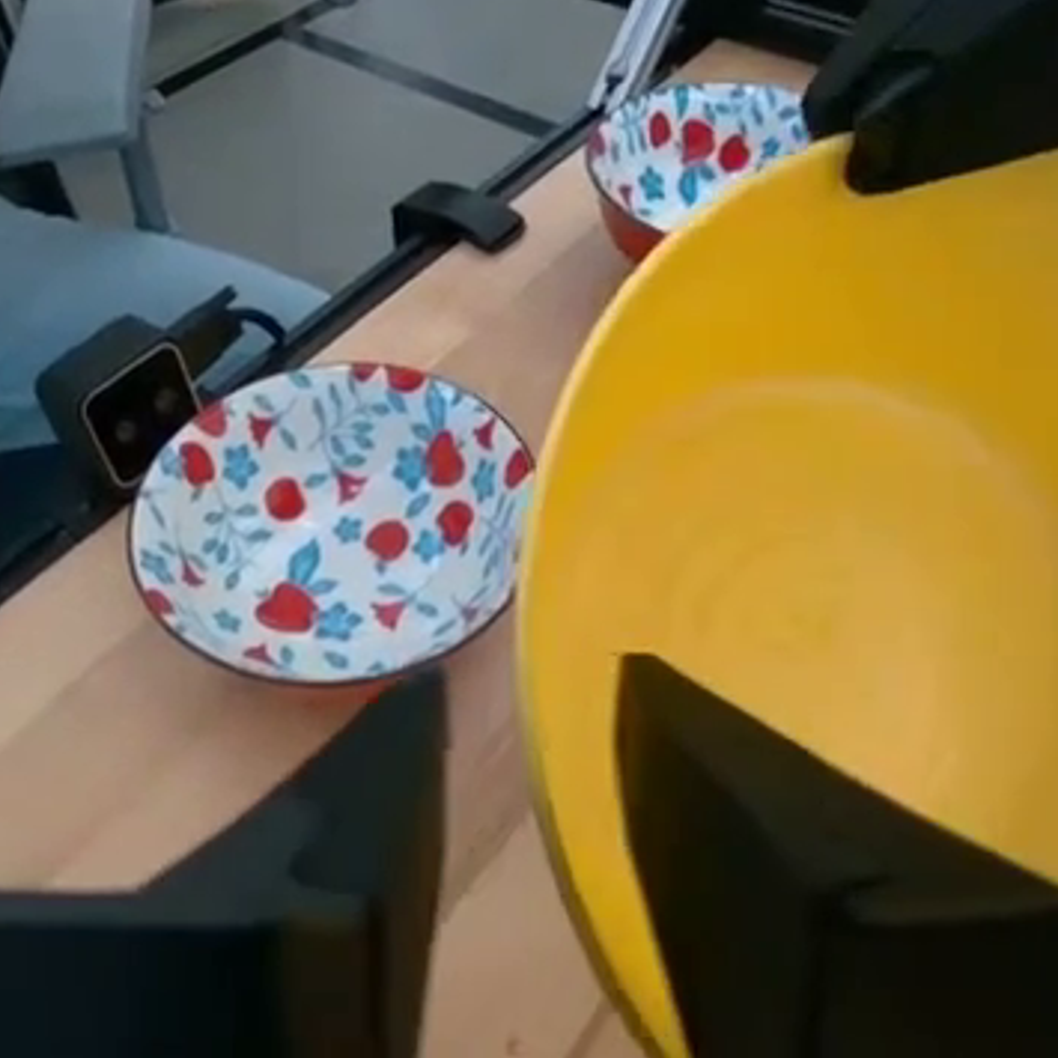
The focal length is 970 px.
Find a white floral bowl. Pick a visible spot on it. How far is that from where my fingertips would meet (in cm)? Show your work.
Where the fingertips would meet: pixel (522, 695), depth: about 10.9 cm
White floral bowl: pixel (329, 505), depth: about 32.9 cm
Ahead = object depth - fingertip depth = 32.9 - 10.9 = 22.0 cm
Right of the fingertips: about -4.5 cm
Down from the fingertips: about -2.7 cm
Straight-line distance = sqrt(ahead^2 + right^2 + down^2) = sqrt(22.0^2 + (-4.5)^2 + (-2.7)^2) = 22.6 cm
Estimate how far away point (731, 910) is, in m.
0.073
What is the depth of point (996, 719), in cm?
14.1
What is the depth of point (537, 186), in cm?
47.2
